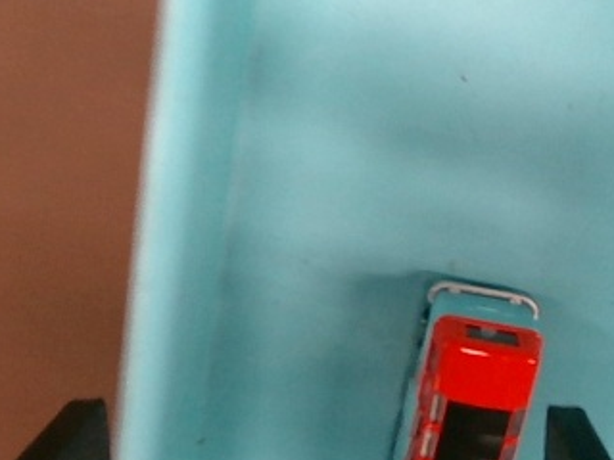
Q: The box at x=210, y=171, left of the hand or right of it? Use a full sentence.
A: Aligning the TCP with the box at x=210, y=171 requires a shift to the left.
Q: What left/right and up/down correction puts the bus at x=469, y=437 dead ahead of the jaws? Report lengths in m. Use a full sentence.
A: Lining the jaws up with the bus at x=469, y=437 requires a translation of 0.049 m to the right and 0.078 m down.
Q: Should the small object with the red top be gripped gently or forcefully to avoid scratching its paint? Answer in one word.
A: Gently
Q: Would the bus at x=469, y=437 remain out ahead of the end effector after it moves 0.064 m forward?
A: yes
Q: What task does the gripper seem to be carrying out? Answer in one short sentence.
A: It seems to be picking up or placing a toy vehicle.
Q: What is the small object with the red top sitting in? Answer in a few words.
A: A light blue tray
